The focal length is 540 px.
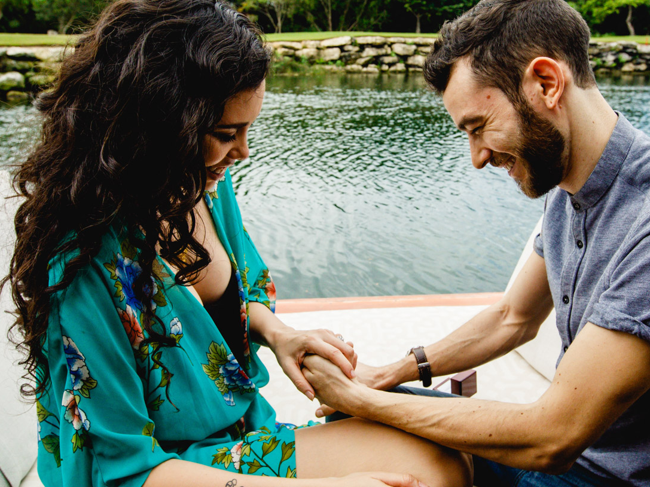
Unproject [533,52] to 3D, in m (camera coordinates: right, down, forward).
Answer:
(0.49, -0.45, 1.20)

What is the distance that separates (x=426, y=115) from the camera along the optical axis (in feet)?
40.1

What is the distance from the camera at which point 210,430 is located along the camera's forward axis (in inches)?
43.6

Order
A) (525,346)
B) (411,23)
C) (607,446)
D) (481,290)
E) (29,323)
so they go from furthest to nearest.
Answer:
1. (411,23)
2. (481,290)
3. (525,346)
4. (607,446)
5. (29,323)

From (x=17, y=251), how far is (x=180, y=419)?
1.35 ft

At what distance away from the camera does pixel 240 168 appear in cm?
823

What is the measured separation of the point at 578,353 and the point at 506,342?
646mm

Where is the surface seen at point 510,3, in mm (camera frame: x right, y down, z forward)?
(454, -585, 1253)

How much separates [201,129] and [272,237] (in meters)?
4.99

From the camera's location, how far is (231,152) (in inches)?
45.6

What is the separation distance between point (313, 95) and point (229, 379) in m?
14.5

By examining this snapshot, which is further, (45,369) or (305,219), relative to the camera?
(305,219)

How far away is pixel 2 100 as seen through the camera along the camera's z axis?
13647 millimetres

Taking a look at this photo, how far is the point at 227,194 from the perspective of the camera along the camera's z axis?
1.45 m

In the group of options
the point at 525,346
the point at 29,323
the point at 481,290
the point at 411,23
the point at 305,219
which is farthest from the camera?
the point at 411,23

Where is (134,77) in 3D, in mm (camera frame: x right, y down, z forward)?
(-317, -281, 947)

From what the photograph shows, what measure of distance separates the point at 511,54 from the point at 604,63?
2594 cm

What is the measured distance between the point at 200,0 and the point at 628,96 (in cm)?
1691

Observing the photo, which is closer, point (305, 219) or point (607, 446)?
point (607, 446)

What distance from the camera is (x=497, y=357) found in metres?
1.63

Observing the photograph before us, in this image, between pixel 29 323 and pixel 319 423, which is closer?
pixel 29 323

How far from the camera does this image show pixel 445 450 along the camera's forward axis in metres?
1.08

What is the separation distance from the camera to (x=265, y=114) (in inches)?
476
